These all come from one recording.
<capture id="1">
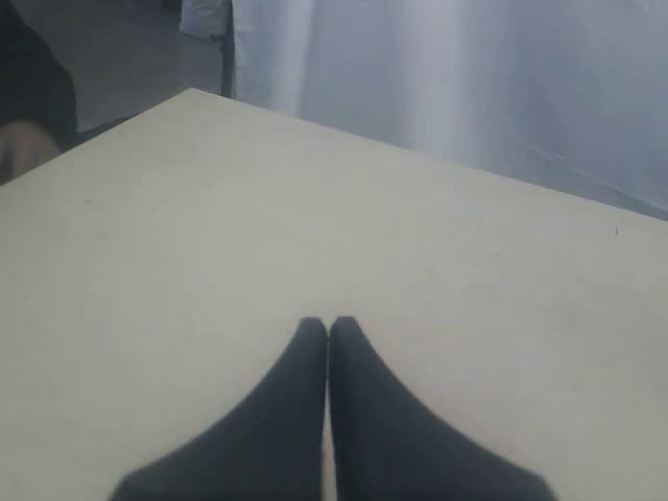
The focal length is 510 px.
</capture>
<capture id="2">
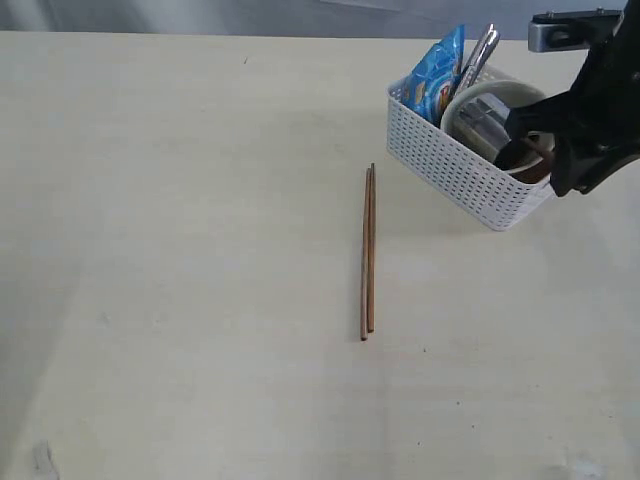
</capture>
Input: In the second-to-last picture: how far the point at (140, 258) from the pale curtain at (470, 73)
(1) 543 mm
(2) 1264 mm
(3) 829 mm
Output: (1) 543 mm
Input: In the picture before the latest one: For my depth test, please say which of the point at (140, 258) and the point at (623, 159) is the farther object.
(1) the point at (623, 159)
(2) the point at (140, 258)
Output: (1) the point at (623, 159)
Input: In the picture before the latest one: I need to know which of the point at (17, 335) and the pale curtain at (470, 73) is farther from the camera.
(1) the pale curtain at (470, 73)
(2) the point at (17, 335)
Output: (1) the pale curtain at (470, 73)
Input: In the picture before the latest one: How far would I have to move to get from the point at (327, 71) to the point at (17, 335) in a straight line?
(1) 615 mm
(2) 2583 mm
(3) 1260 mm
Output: (1) 615 mm
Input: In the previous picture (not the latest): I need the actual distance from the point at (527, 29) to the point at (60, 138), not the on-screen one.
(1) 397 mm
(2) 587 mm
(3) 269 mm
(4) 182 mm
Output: (2) 587 mm
